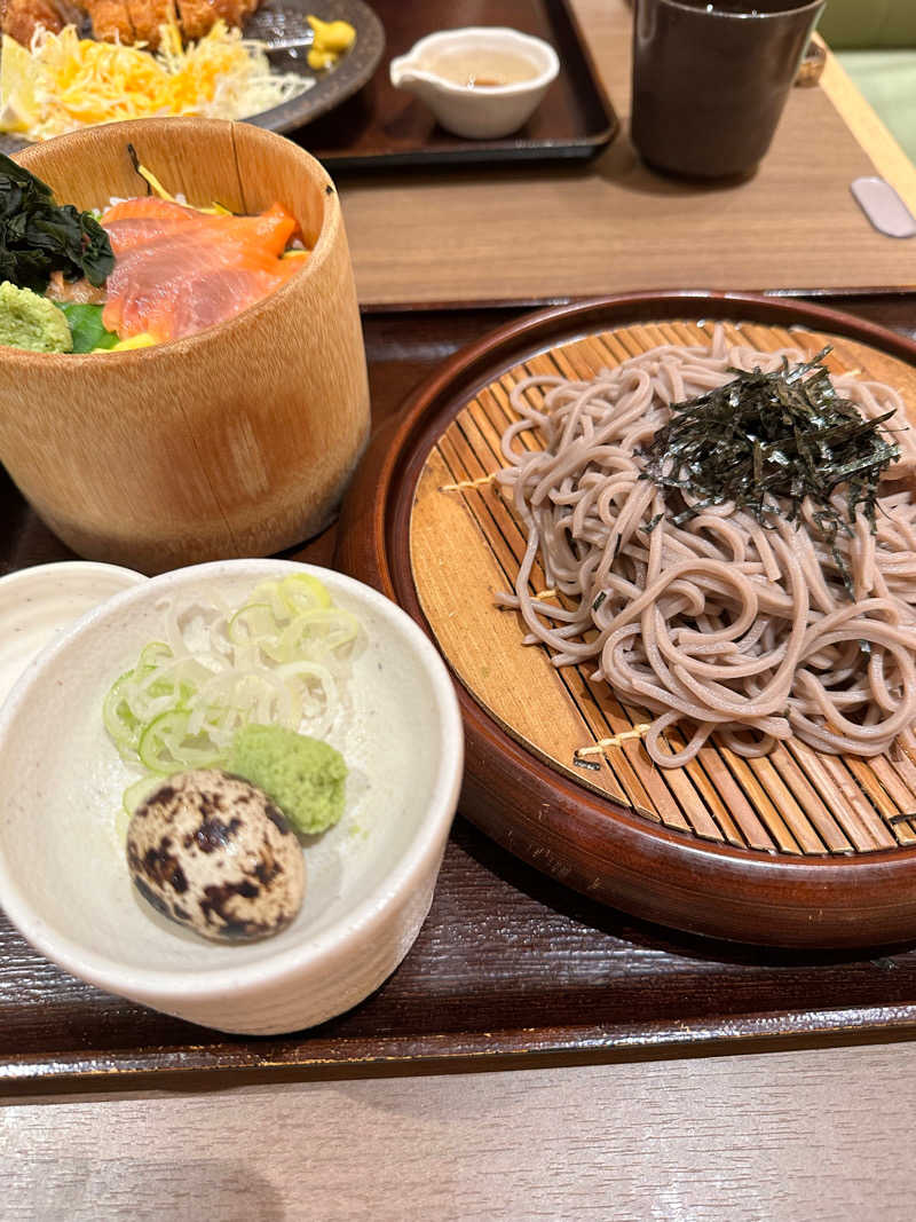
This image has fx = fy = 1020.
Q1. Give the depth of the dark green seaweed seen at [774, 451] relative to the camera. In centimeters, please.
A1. 25.6 cm

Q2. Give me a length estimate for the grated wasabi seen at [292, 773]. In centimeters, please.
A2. 2.6 cm

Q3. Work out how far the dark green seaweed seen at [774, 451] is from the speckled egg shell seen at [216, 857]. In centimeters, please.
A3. 16.5 cm

